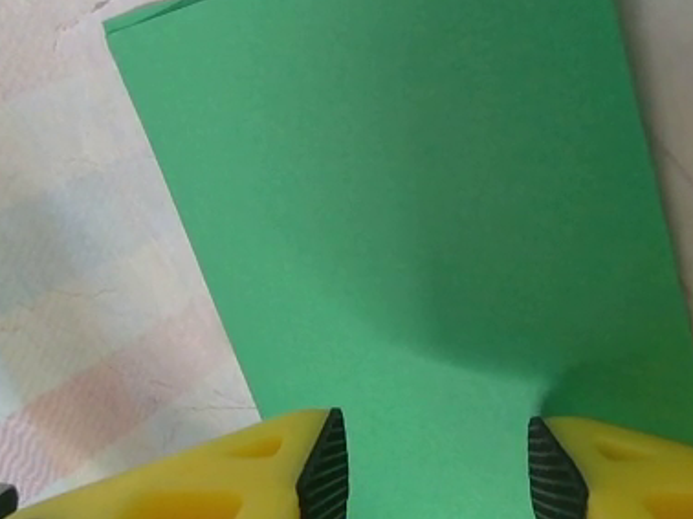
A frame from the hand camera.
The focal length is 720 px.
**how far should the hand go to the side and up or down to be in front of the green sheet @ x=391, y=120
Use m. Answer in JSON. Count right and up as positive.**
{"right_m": -0.006, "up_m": 0.041}

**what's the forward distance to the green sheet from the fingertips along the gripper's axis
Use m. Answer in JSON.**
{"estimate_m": 0.010}

